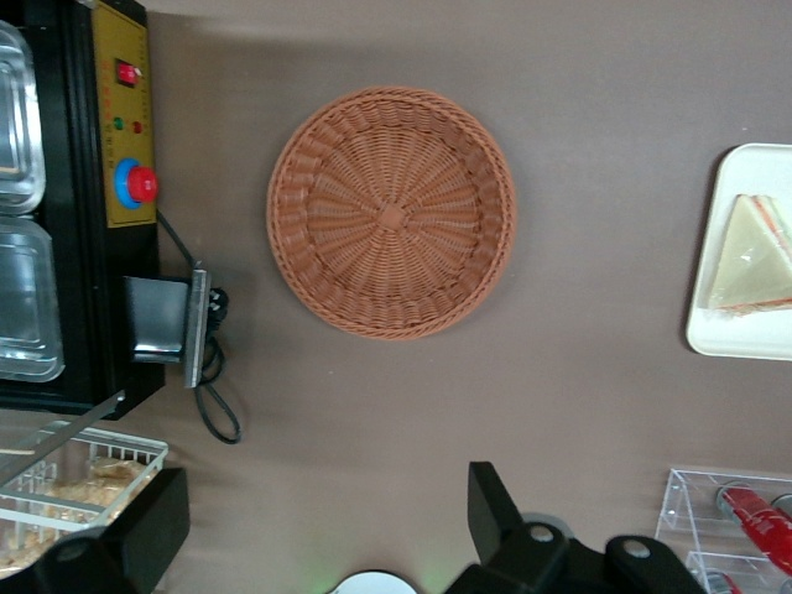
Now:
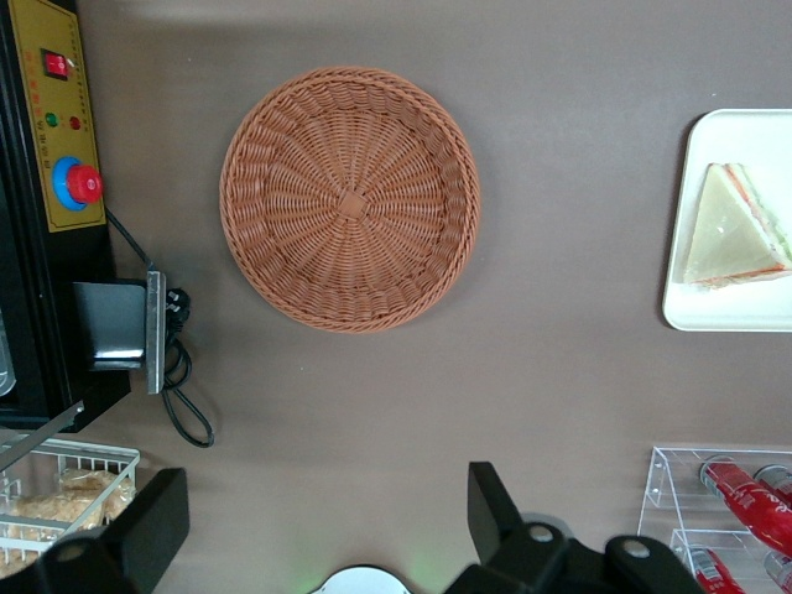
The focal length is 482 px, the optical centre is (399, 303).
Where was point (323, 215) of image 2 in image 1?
[363, 226]
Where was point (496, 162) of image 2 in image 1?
[531, 183]
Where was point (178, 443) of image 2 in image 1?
[206, 438]
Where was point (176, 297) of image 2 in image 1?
[216, 296]
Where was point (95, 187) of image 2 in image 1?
[152, 188]
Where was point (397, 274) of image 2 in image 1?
[430, 285]
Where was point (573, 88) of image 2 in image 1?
[609, 117]
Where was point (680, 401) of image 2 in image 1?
[699, 425]
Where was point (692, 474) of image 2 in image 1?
[708, 498]
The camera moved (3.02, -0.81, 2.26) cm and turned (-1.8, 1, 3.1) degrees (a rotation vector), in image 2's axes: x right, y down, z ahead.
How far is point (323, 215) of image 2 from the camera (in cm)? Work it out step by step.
Match in image 1: (363, 226)
Lens distortion: small
Without the rotation = (363, 226) rotated by (1.8, -1, -3.1) degrees = (350, 213)
Disparity in x = 350 - 323 = 27 px
Pixels from centre = 350 - 399 = -49 px
Depth = (focal length · move right - pixels from centre · move ahead) / disparity = (482 · 3.02 - (-49) · 2.26) / 27 = (1455.64 - (-110.74)) / 27 = 1566.38 / 27 = 58.0 cm
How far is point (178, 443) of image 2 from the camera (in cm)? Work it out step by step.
Match in image 1: (206, 438)
Lens distortion: small
Without the rotation = (206, 438) rotated by (1.8, -1, -3.1) degrees = (205, 433)
Disparity in x = 205 - 178 = 27 px
Pixels from centre = 205 - 399 = -194 px
Depth = (focal length · move right - pixels from centre · move ahead) / disparity = (482 · 3.02 - (-194) · 2.26) / 27 = (1455.64 - (-438.44)) / 27 = 1894.08 / 27 = 70.2 cm
